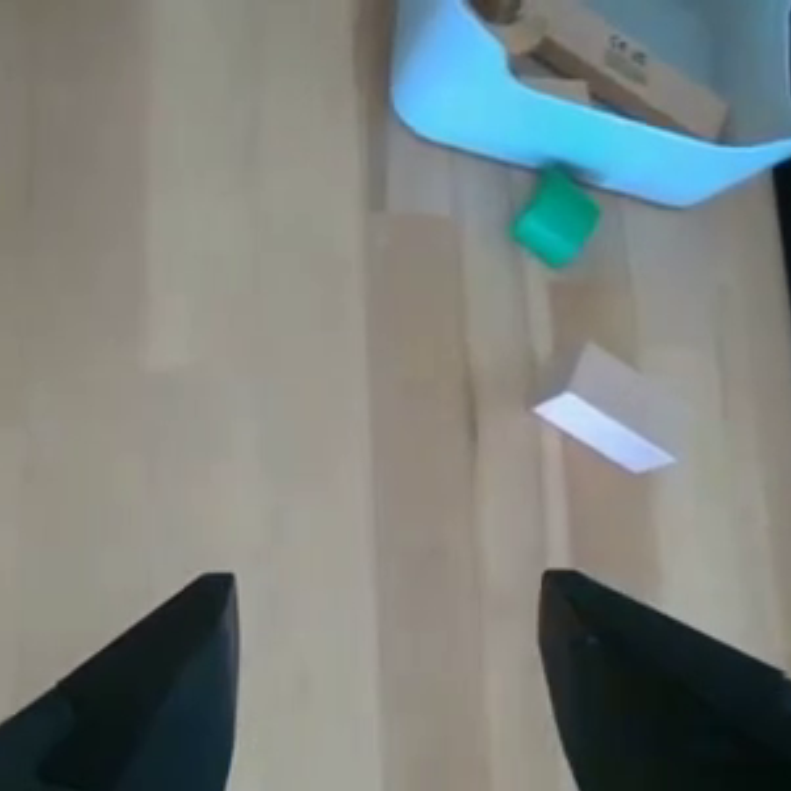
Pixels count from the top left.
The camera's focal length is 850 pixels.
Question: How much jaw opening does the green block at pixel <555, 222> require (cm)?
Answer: approximately 3.3 centimetres

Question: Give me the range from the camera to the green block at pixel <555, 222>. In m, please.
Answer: approximately 0.395 metres

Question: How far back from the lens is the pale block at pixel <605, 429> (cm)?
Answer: approximately 37.9 centimetres

